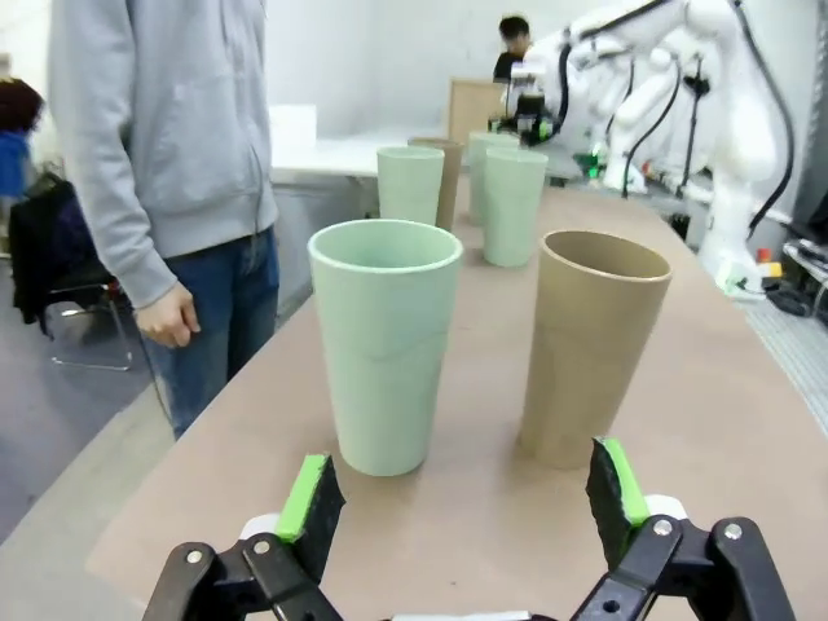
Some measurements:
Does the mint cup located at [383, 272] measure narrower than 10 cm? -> yes
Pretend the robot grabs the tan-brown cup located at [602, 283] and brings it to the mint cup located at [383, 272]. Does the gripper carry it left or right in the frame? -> left
